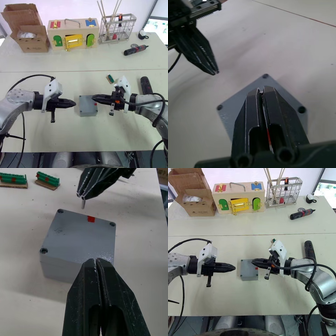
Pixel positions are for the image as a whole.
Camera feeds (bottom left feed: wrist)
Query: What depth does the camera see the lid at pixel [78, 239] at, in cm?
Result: 14.5 centimetres
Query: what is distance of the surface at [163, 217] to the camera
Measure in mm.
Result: 290 millimetres
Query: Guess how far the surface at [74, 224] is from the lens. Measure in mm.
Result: 157 millimetres
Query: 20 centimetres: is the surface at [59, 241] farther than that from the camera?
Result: no
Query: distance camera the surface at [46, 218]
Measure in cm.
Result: 22.4 centimetres
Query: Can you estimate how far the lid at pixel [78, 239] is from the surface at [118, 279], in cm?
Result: 8.3 centimetres
